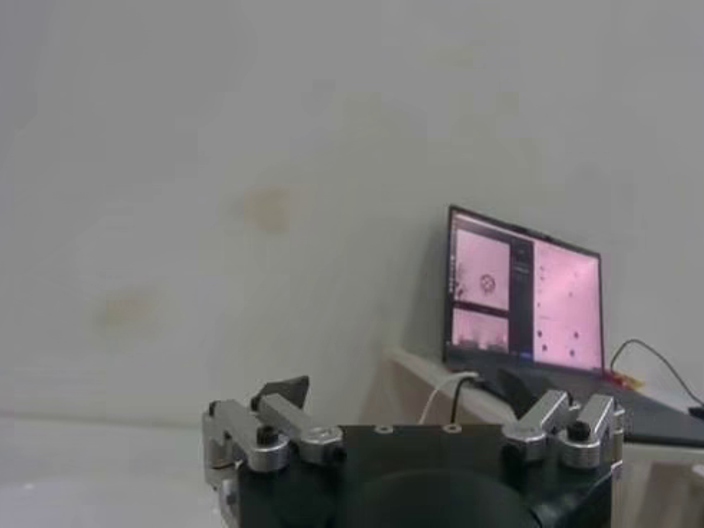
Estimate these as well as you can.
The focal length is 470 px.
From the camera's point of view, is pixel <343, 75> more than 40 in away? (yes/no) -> no
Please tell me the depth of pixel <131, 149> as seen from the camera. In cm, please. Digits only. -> 63.6
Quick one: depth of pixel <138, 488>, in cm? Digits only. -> 45.8
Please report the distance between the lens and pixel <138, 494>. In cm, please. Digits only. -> 45.0
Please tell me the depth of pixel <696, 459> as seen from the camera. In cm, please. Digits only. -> 53.5
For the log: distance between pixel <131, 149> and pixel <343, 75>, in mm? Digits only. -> 322
